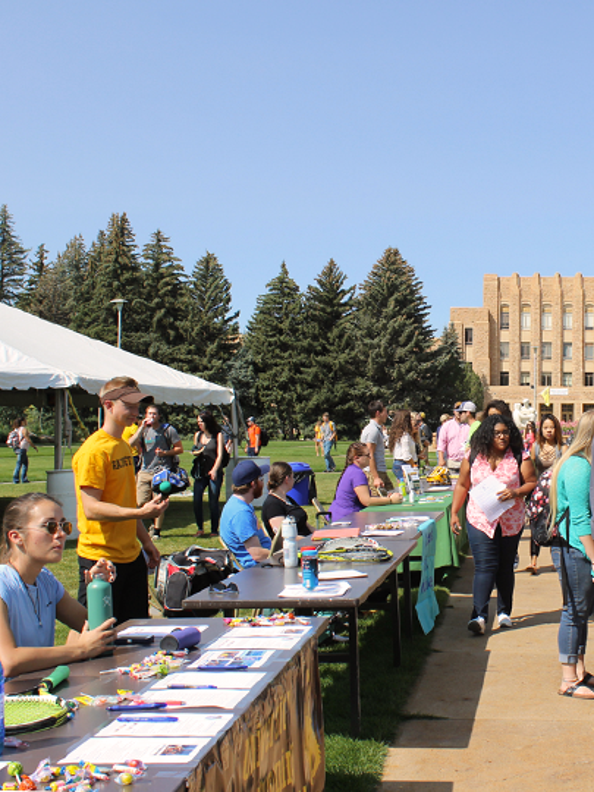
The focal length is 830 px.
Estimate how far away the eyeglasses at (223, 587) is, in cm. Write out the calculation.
Edges: (209, 586), (238, 587)
True size across the view ≈ 16.1 cm
Size in the image = √((238 - 209)² + (587 - 586)²) = 29 px
Distance = focal length × true size / size in the image = 830 × 16.1 / 29 = 460.8 cm
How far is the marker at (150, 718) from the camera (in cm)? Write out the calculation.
Edges: (117, 717), (178, 718)
True size across the view ≈ 19.2 cm
Size in the image = √((178 - 117)² + (718 - 717)²) = 61 px
Distance = focal length × true size / size in the image = 830 × 19.2 / 61 = 261.2 cm
